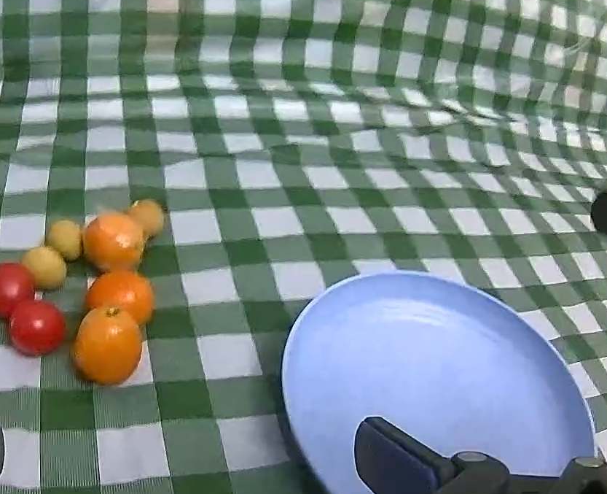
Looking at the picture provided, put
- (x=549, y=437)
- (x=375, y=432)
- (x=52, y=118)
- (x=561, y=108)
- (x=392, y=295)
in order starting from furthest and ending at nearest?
(x=561, y=108) → (x=52, y=118) → (x=392, y=295) → (x=549, y=437) → (x=375, y=432)

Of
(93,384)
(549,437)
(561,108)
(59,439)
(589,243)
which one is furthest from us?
(561,108)

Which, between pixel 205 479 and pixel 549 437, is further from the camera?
pixel 549 437

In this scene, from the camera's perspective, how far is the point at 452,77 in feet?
2.260

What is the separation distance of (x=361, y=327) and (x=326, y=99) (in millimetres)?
320

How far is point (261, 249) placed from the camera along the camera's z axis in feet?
1.242

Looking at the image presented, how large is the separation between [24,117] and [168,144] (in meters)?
0.140

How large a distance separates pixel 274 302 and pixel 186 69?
1.094ft

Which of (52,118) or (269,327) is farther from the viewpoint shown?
(52,118)

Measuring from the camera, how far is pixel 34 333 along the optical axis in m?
0.256

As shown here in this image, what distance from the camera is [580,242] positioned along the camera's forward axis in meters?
0.500

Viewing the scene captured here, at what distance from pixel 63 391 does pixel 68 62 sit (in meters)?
0.392

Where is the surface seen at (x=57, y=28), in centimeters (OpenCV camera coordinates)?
(-24.2, -23.2, 48.7)

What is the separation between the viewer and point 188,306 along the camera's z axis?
0.326 metres

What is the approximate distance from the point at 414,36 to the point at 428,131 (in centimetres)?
15.1

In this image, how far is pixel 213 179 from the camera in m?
0.427

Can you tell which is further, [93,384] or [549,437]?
[549,437]

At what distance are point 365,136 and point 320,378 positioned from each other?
30.8 cm

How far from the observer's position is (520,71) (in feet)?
2.320

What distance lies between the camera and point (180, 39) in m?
0.547

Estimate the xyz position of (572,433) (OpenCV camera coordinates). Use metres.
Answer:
(0.173, 0.108, 0.295)

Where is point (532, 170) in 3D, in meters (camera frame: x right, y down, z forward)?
(0.275, -0.093, 0.602)

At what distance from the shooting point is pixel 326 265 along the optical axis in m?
0.381
